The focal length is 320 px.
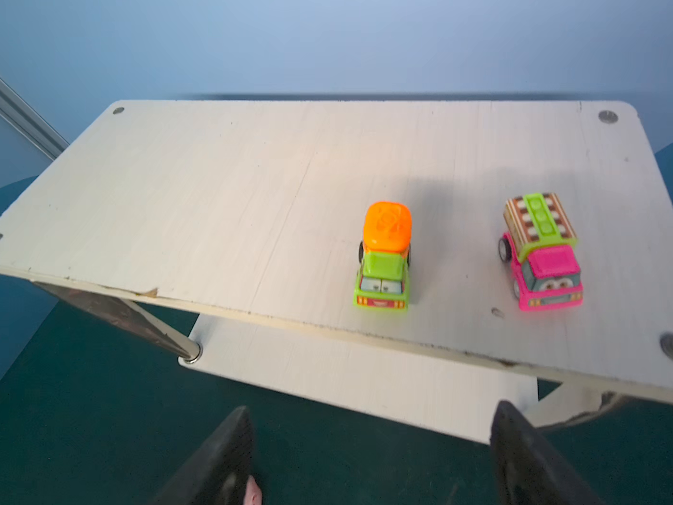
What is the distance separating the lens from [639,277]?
0.513 feet

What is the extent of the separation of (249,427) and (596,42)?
0.42 m

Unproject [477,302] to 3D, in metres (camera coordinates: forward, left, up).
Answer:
(0.168, -0.077, -0.025)

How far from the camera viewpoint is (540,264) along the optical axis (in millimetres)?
143

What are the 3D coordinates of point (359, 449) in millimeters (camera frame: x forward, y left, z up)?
(459, -34, -256)

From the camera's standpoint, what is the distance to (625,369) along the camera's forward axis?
137mm

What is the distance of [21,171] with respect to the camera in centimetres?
66.0

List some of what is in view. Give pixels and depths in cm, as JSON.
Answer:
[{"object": "orange-domed truck", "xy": [383, 257], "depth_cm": 16.3}, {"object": "pink truck", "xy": [545, 259], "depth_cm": 14.3}]

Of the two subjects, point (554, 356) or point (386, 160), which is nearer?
point (554, 356)

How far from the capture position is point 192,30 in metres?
0.41

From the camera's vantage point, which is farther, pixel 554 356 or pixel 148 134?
pixel 148 134

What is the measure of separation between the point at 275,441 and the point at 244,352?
5.08 inches

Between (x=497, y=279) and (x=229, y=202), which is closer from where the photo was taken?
(x=497, y=279)

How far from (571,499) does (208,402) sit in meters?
0.57

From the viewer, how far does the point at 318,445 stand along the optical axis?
47.3cm

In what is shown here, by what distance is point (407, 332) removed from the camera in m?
0.17

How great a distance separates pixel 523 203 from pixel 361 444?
0.41 metres

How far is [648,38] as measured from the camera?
0.906ft
